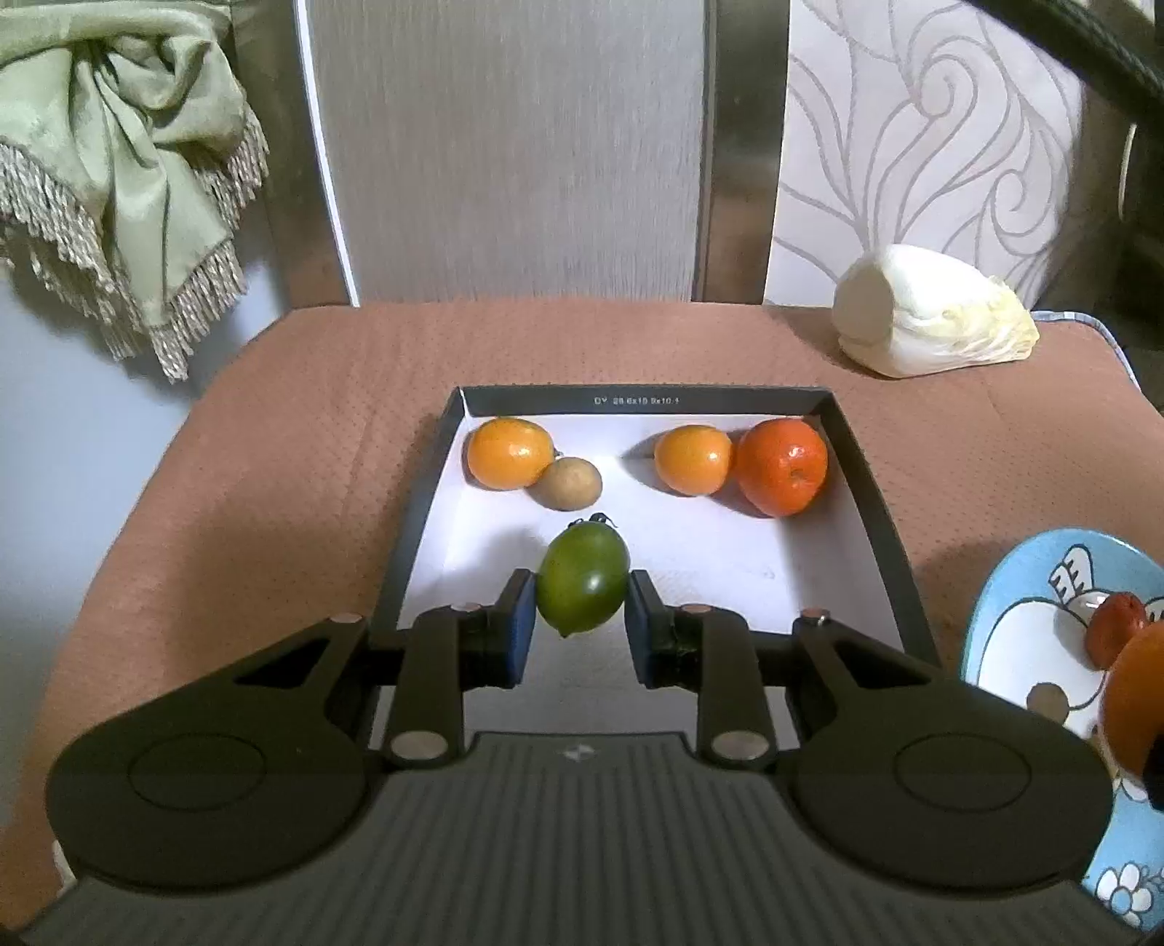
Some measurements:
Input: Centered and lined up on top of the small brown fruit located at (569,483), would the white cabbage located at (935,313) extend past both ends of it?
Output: yes
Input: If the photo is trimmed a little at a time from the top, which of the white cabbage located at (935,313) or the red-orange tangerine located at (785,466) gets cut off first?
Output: the white cabbage
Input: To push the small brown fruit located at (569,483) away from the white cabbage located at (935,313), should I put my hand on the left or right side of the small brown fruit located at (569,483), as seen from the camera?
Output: right
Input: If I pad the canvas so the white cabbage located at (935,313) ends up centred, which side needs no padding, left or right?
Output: left
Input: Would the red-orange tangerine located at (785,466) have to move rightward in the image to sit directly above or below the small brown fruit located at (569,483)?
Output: no
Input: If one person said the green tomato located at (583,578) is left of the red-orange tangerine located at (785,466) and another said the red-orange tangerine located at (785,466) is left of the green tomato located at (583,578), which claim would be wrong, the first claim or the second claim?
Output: the second claim
